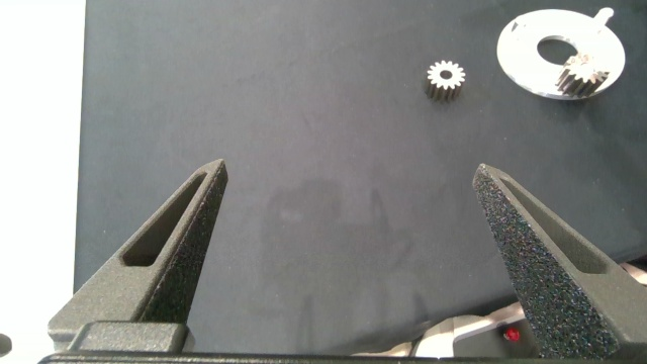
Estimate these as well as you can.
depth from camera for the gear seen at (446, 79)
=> 39.2 centimetres
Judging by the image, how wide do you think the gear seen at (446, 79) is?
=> 3.9 centimetres
